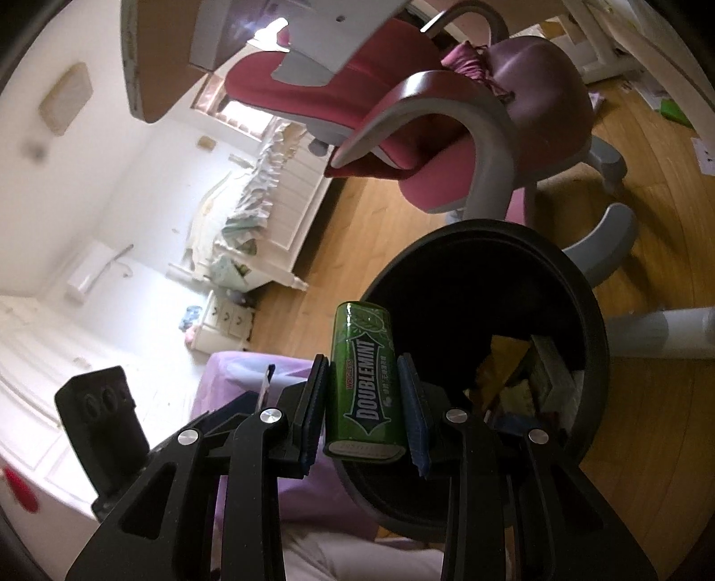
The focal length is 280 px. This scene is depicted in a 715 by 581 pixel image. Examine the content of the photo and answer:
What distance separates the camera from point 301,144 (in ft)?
6.136

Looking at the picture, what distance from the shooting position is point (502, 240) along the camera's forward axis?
21.1 cm

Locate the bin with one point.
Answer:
[527,376]

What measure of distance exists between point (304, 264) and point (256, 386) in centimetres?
176.9

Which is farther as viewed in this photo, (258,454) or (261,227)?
(261,227)

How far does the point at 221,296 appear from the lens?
287.9cm

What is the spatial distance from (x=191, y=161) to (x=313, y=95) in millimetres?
4038

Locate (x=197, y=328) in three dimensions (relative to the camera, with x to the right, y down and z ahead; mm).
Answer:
(-1654, 304, 2492)

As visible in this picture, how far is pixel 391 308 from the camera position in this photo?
342 mm

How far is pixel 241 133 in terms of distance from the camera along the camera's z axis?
335.7 centimetres

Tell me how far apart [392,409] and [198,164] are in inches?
170.41

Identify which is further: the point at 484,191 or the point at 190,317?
the point at 190,317

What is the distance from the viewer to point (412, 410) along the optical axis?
90 millimetres

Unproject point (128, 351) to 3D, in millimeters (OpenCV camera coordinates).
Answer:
(-2247, 511, 1968)

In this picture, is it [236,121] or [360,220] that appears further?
[236,121]

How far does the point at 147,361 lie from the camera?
199.4 cm

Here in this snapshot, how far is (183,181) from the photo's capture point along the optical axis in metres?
3.057

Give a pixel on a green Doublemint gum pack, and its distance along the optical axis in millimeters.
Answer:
[364, 380], 109 millimeters

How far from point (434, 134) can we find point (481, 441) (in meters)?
0.440
